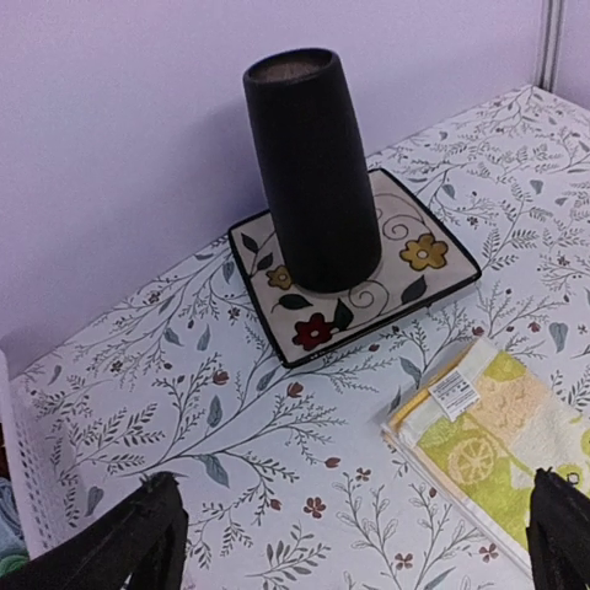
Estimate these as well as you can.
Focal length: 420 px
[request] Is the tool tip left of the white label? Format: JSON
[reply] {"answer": true}
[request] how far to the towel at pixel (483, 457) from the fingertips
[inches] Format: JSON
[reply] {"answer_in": 9}
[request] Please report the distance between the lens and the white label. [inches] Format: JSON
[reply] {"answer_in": 12}
